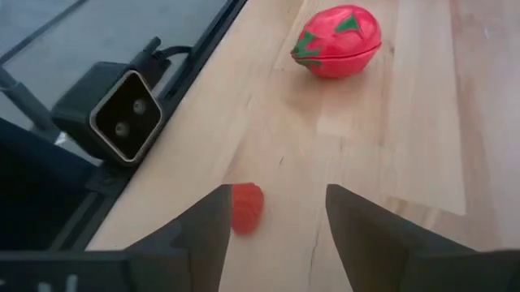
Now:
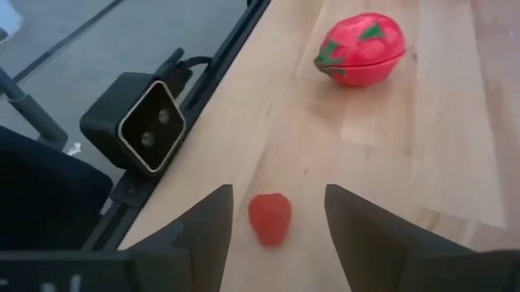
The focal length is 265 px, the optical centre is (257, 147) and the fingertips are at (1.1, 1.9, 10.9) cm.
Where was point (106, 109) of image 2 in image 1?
[77, 98]
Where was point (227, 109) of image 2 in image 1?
[206, 100]
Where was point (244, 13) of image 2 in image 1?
[227, 1]
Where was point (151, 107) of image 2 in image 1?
[125, 97]
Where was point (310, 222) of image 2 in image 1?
[283, 211]
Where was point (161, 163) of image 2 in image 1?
[137, 153]
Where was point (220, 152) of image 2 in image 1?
[197, 143]
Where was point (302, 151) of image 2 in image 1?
[278, 142]
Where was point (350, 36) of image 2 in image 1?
[327, 28]
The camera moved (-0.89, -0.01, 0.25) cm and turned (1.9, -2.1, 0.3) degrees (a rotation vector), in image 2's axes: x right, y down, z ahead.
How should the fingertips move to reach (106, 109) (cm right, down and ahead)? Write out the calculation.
Same point in image 1: (77, 98)
Lens distortion: small
Without the rotation = (77, 98) rotated by (-1.9, 2.1, -0.3) degrees = (92, 109)
Shift in x = 92 - 106 = -14 px
Pixels from centre = 92 - 257 = -165 px
Depth = (focal length * move right - pixels from centre * move ahead) / shift = (265 * (-0.89) - (-165) * 0.25) / (-14) = (-235.85 - (-41.25)) / (-14) = -194.6 / (-14) = 13.9 cm
Right of the camera ≈ -8.1 cm
Down from the camera ≈ -2.0 cm
From the fingertips = (right, down, depth) - fingertips = (-8.1, -2.0, 13.9) - (1.1, 1.9, 10.9) = (-9.2, -3.9, 3.0) cm
Between the fingers? no
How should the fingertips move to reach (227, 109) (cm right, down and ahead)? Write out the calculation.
Same point in image 1: (206, 100)
Lens distortion: small
Without the rotation = (206, 100) rotated by (-1.9, 2.1, -0.3) degrees = (216, 110)
Shift in x = 216 - 227 = -11 px
Pixels from centre = 216 - 257 = -41 px
Depth = (focal length * move right - pixels from centre * move ahead) / shift = (265 * (-0.89) - (-41) * 0.25) / (-11) = (-235.85 - (-10.25)) / (-11) = -225.6 / (-11) = 20.5 cm
Right of the camera = (x - centre x) * depth / focal length = (227 - 257) * 20.5 / 265 = -2.3 cm
Down from the camera = (y - centre y) * depth / focal length = (109 - 147) * 20.5 / 265 = -2.9 cm
From the fingertips = (right, down, depth) - fingertips = (-2.3, -2.9, 20.5) - (1.1, 1.9, 10.9) = (-3.4, -4.8, 9.6) cm
Between the fingers? no
